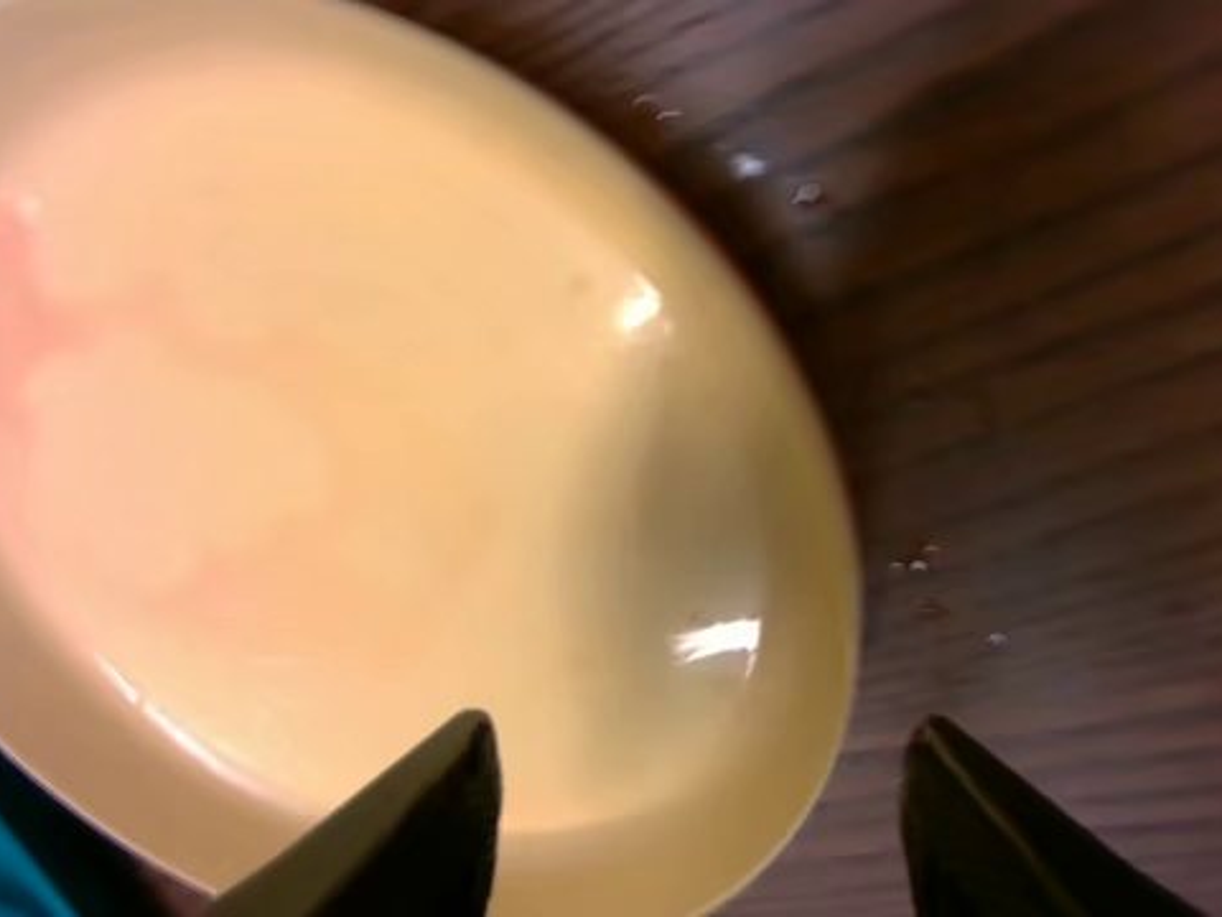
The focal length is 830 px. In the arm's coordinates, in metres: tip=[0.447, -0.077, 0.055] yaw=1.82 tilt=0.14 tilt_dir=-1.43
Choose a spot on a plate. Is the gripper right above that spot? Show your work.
Plate: pixel (362, 467)
Where the gripper would land: (741, 540)
Gap right in the image ≈ -0.069 m
Gap up in the image ≈ 0.007 m
Image right, in the arm's axes = (cos(yaw), sin(yaw)) = (cos(1.82), sin(1.82)) = (-0.247, 0.969)
Image up, in the arm's axes = (-sin(yaw), cos(yaw)) = (-0.969, -0.247)
Move = gap right × image right + gap up × image up = -0.069 × (-0.247, 0.969) + 0.007 × (-0.969, -0.247) = (0.010, -0.069) m
Target = tip + move = (0.447, -0.077) + (0.010, -0.069) = (0.457, -0.146) m
Length of the move = √(0.010² + (-0.069)²) = 0.070 m
Lined up (within 0.02 m)? 0.070 ≥ 0.02, so no
